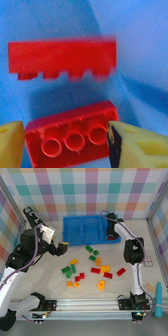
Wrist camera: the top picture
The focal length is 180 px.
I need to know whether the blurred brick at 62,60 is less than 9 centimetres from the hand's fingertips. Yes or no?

yes

